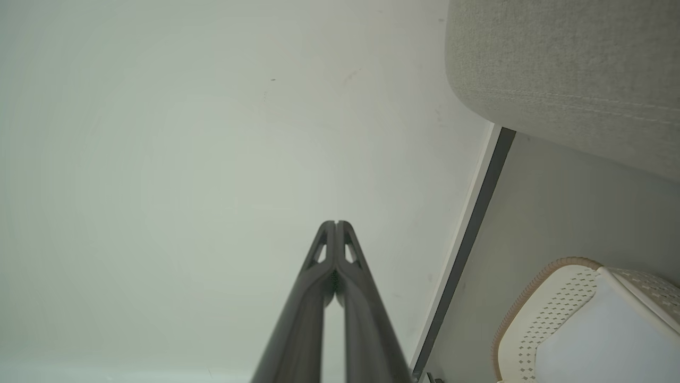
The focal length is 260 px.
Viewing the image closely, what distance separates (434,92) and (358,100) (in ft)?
0.592

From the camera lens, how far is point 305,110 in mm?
595

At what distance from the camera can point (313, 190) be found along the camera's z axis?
0.685m

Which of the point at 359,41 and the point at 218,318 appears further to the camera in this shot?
the point at 218,318

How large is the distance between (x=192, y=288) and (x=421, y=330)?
82.1 centimetres

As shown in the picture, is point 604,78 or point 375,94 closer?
point 604,78

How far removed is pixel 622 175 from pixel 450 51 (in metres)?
0.371

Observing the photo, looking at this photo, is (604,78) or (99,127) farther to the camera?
(99,127)

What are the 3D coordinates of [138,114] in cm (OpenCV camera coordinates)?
(-44.6, -21.5, 56.8)

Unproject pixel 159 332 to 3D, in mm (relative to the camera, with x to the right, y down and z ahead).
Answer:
(-617, 420, 872)

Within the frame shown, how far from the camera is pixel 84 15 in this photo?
1.553ft

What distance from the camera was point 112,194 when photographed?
2.110 ft

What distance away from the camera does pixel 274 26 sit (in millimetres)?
517

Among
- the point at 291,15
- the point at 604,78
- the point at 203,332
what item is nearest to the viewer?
the point at 604,78

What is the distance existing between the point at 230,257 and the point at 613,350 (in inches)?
33.07

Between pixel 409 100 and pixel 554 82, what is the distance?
0.445 meters

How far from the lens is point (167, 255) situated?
0.737 metres

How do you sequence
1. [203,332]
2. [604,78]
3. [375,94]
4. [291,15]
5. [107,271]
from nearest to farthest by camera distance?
[604,78] → [291,15] → [375,94] → [107,271] → [203,332]

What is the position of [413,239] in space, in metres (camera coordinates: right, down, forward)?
(0.227, 0.087, 0.783)

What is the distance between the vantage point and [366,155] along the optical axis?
25.78 inches

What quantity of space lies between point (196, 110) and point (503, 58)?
1.933 ft

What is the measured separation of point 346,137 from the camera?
0.630m

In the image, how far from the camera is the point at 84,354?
0.898m
